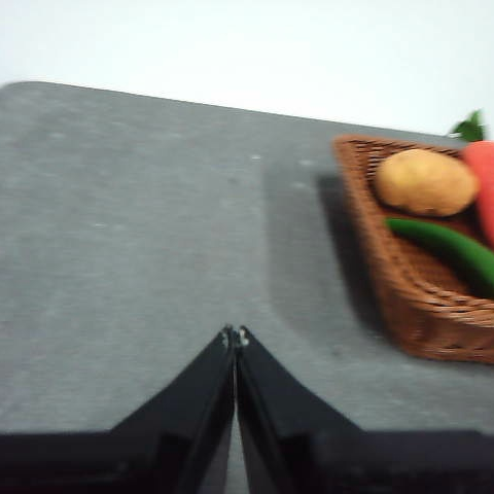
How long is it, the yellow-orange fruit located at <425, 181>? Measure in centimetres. 9.5 centimetres.
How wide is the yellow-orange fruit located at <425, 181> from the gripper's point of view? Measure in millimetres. 62 millimetres.
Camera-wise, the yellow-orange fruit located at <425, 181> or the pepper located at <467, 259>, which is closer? The pepper.
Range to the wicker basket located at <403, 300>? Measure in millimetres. 272 millimetres.
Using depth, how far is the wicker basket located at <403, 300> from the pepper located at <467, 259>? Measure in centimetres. 12.3 centimetres.
